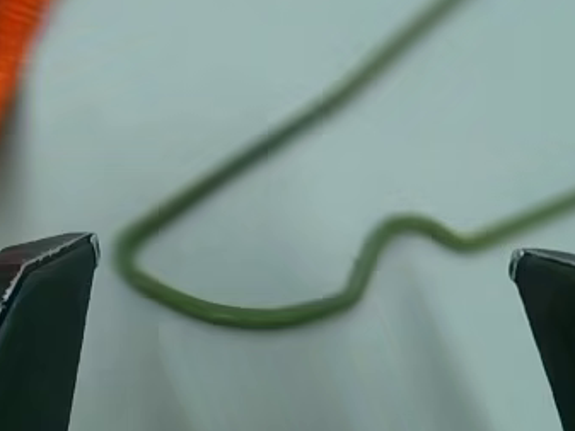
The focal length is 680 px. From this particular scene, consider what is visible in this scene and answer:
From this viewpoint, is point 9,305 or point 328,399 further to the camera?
point 328,399

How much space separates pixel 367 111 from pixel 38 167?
8.5 cm

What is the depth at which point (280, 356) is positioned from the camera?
0.15 m

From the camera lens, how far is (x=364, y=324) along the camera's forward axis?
16.2 cm

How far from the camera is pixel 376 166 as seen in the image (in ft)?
0.58

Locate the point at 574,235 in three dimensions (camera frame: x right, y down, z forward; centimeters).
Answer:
(7.9, 0.5, 19.0)

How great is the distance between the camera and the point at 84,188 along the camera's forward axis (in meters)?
0.15

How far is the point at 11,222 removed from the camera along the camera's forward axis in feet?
0.47

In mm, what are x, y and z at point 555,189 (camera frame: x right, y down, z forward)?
(75, -7, 193)

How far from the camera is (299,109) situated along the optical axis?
0.574 feet

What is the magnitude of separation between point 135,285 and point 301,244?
0.04 m

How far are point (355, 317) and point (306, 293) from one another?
0.01 metres

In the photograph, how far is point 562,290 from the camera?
3.59 inches

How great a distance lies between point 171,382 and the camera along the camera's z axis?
0.14m

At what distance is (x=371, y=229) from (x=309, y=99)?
3.7cm

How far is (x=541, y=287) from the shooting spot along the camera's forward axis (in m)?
0.10

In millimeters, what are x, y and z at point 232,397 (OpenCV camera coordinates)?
(-12, 39, 146)

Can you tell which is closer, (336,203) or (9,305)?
(9,305)

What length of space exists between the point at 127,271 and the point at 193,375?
27mm
